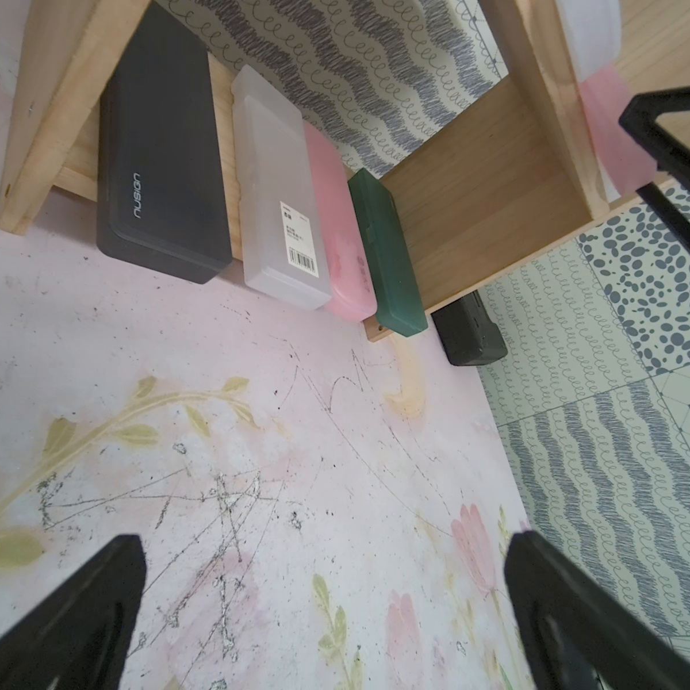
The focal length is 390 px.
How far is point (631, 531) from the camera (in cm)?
66.1
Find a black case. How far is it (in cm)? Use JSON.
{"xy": [163, 154], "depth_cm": 22.5}
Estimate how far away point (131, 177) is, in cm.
20.1
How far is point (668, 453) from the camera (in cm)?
65.0
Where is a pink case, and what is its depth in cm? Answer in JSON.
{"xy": [333, 237], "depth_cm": 35.9}
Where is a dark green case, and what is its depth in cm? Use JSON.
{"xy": [385, 251], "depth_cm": 43.4}
